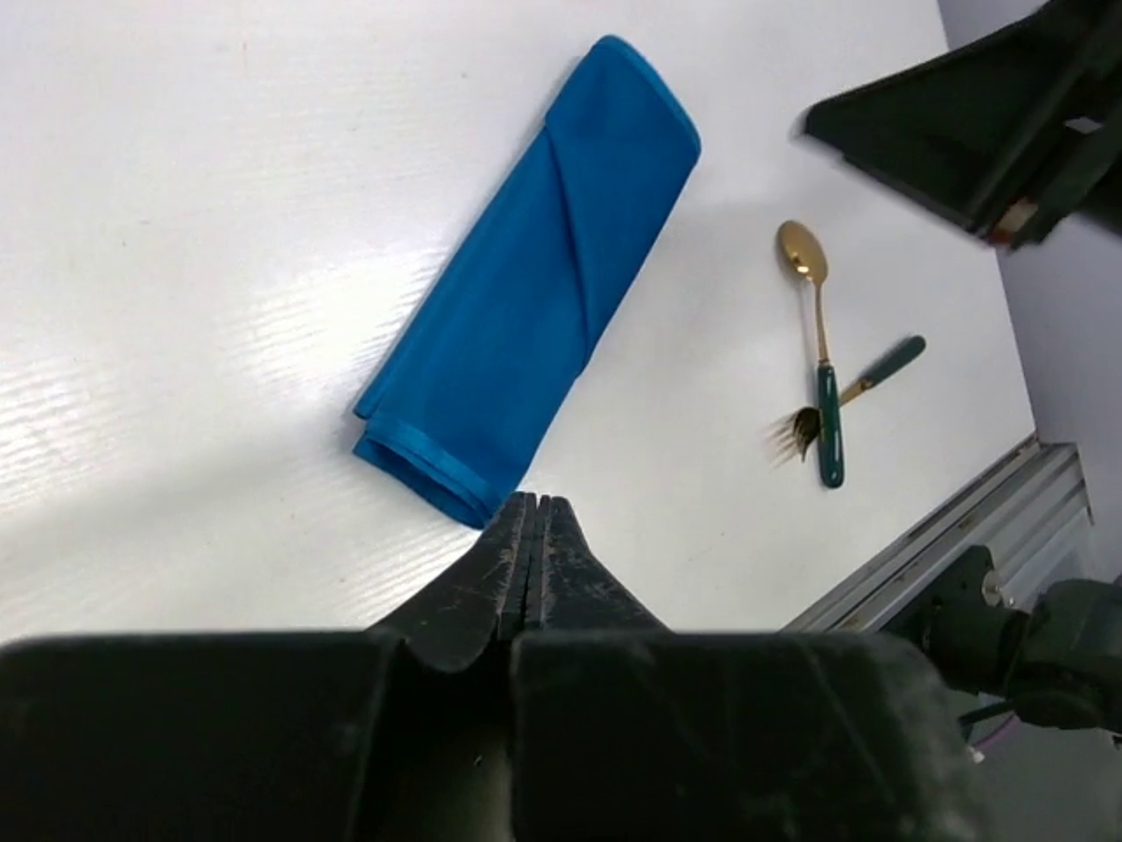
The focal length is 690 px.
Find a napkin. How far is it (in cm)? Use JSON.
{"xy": [526, 299], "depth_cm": 32.6}
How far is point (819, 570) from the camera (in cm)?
46.1
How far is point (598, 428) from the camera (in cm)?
36.9
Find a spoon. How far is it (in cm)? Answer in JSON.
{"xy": [830, 421], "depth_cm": 45.9}
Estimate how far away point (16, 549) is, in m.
0.233
